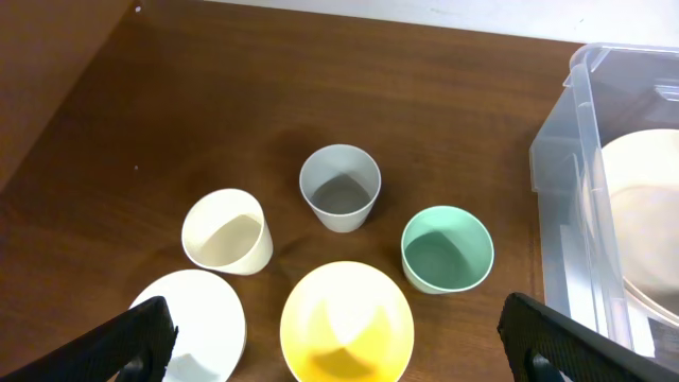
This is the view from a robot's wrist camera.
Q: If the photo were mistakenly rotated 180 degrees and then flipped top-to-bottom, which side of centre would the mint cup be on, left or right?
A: left
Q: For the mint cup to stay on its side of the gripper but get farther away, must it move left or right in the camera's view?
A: right
